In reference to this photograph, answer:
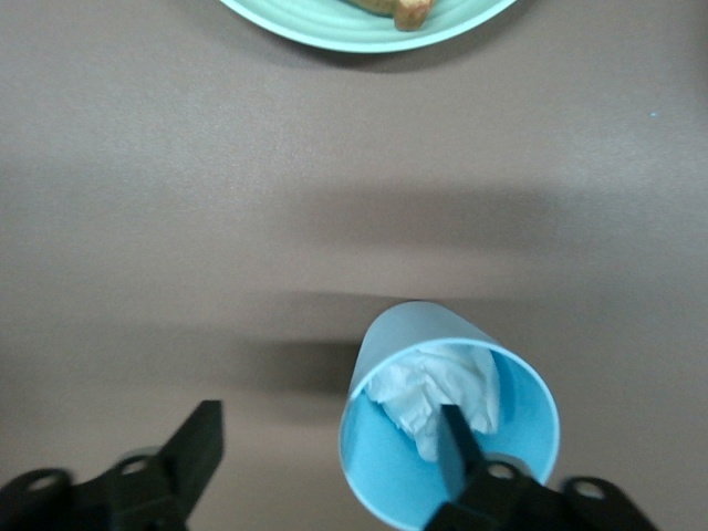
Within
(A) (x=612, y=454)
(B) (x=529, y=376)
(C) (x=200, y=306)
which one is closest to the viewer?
(B) (x=529, y=376)

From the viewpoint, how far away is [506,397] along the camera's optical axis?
0.178 meters

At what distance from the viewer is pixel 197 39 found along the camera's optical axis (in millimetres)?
196

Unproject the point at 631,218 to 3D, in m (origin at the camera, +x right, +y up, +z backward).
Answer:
(0.139, 0.026, -0.216)

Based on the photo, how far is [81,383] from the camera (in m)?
0.228

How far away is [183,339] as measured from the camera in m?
0.225

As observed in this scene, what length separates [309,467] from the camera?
24.1cm

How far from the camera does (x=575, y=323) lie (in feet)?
0.743

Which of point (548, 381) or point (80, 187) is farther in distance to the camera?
point (548, 381)

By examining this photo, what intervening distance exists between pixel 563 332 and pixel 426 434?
96 millimetres

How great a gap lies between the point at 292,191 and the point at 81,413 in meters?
0.168

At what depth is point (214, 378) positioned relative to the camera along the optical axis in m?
0.229

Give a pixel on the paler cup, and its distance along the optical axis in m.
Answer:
(403, 477), 0.176 m

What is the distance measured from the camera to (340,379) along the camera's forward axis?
0.757 feet

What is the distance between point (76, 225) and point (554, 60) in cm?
24.5

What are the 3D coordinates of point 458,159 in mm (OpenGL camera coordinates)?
(49, 54, -209)

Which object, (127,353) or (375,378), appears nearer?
(375,378)

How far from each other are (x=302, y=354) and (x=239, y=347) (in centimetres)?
3.3
